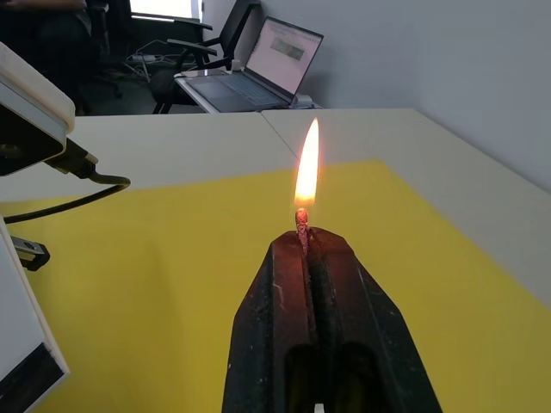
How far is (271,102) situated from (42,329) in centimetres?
103.3

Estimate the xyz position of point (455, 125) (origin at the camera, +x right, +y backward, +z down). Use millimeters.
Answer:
(394, -726, -177)

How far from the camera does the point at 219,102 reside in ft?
3.39

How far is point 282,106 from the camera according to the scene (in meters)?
1.04

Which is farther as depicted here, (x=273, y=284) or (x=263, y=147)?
(x=263, y=147)

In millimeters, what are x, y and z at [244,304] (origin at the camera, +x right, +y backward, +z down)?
(-6, -69, 20)

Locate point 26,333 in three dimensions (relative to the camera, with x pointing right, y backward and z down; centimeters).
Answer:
(-7.5, -10.1, 3.8)

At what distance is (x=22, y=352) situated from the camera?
0.322 ft

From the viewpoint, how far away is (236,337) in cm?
6.3

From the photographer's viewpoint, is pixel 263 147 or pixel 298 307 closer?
pixel 298 307

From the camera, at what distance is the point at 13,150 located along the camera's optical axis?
15.3 cm

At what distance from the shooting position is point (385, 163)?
1.728ft

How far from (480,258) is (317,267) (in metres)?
0.37

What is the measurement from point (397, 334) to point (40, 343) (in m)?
0.10

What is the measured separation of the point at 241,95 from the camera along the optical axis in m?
1.10

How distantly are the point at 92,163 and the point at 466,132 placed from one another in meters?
0.74

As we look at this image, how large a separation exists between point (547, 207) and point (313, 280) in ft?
2.00

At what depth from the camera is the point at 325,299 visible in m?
0.07

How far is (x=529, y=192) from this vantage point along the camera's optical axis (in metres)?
0.55

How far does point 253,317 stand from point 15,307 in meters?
0.09
